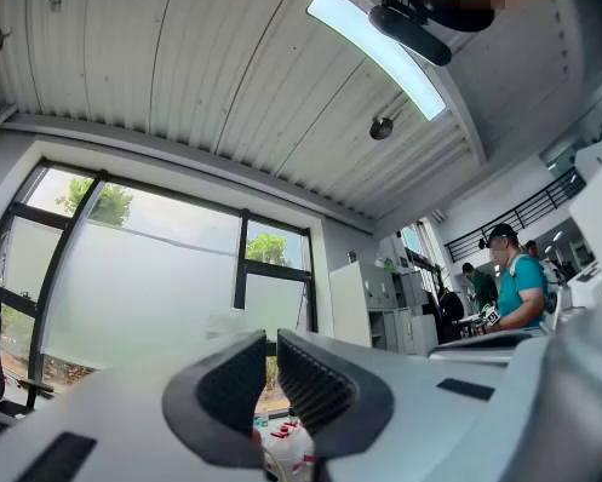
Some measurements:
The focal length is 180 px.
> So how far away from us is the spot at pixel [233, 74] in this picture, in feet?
3.3 feet
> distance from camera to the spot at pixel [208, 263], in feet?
5.1 feet
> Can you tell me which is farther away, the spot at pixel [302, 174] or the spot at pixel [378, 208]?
the spot at pixel [378, 208]
